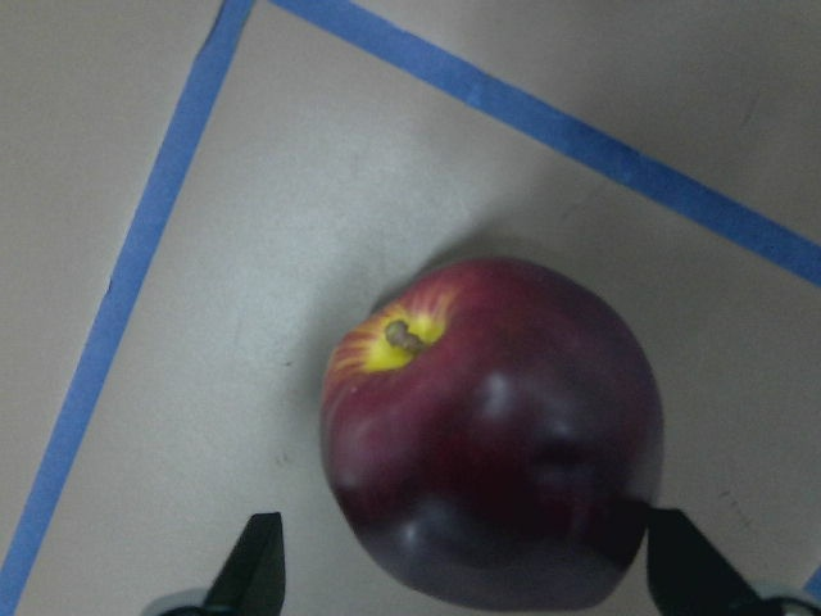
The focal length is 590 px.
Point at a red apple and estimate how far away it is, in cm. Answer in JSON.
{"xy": [491, 407], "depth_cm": 12.9}
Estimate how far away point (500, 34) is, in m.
0.160
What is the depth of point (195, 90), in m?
0.168
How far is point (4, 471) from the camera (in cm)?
19.8
